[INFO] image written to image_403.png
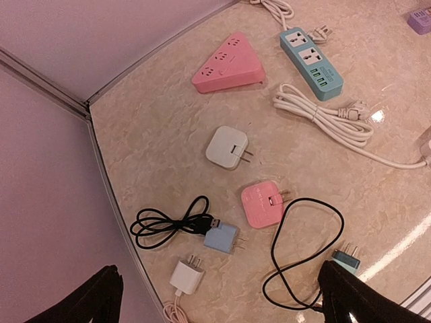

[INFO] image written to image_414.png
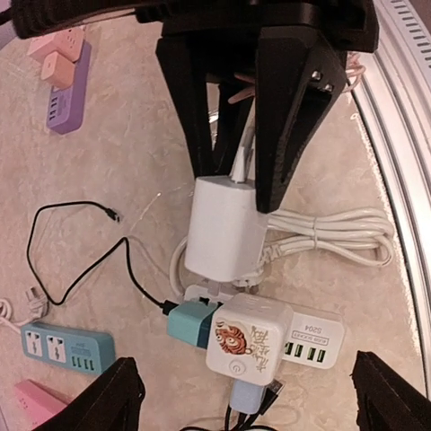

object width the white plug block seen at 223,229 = 35 mm
